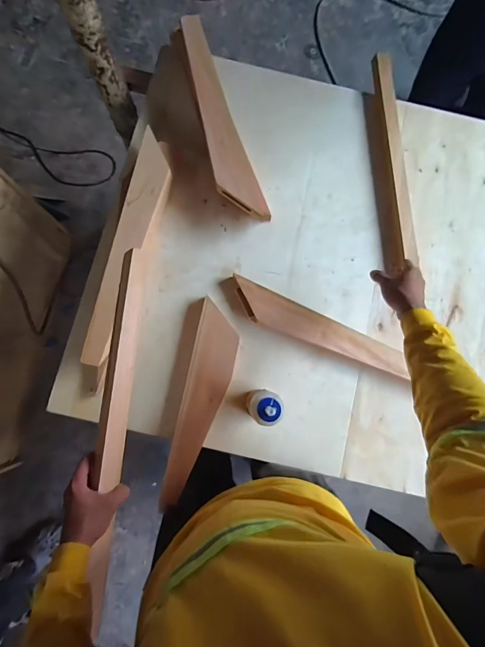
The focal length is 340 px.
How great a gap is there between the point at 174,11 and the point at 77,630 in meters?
2.207

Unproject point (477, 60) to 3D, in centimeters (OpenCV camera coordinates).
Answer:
(69.3, -77.7, 99.5)

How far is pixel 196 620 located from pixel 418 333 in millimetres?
449

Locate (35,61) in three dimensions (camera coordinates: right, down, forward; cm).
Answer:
(-96.1, -121.4, 156.4)

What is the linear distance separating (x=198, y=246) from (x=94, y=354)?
334mm

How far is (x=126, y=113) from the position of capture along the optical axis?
91.1cm

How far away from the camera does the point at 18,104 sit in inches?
65.86

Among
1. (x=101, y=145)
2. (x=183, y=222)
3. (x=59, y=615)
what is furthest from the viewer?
(x=101, y=145)

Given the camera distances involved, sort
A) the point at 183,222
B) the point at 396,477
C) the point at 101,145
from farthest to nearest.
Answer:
the point at 101,145 > the point at 183,222 > the point at 396,477

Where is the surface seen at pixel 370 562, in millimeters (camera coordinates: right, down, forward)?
(92, 173, 244)

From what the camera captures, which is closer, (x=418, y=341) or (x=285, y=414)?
(x=418, y=341)

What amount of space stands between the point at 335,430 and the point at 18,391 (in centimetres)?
113.0

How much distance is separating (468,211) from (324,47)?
1.353 m

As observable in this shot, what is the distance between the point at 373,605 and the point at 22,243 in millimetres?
1327

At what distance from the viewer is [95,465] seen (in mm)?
537

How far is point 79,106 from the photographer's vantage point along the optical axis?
153.5cm

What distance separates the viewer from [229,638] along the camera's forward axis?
0.239 metres

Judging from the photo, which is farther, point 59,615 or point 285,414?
point 285,414

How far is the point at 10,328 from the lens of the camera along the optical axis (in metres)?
1.156

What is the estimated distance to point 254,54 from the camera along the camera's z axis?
1.630 m

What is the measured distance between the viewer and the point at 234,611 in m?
0.259

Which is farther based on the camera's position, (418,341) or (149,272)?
(149,272)

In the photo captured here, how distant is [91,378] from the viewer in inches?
29.39
